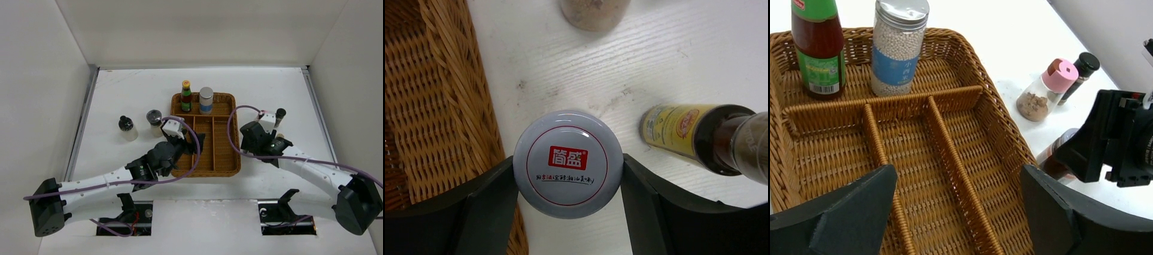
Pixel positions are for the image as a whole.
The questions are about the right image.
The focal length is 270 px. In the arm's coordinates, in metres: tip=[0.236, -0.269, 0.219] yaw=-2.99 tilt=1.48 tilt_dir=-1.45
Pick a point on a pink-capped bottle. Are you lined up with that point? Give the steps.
Pink-capped bottle: at (1046, 94)
Spot straight below the gripper: (910, 235)
Error right in the picture ≈ 0.192 m
Error up in the picture ≈ 0.240 m
Picture right, in the arm's axes = (cos(yaw), sin(yaw)) = (cos(-2.99), sin(-2.99)) = (-0.989, -0.151)
Picture up, in the arm's axes = (-sin(yaw), cos(yaw)) = (0.151, -0.989)
Move = error right · picture right + error up · picture up = 0.192 · (-0.989, -0.151) + 0.240 · (0.151, -0.989) = (-0.154, -0.266) m
Goal = tip + move = (0.236, -0.269) + (-0.154, -0.266) = (0.082, -0.535) m
Distance to move = √((-0.154)² + (-0.266)²) = 0.307 m
Lined up (within 0.02 m)? 0.307 ≥ 0.02, so no
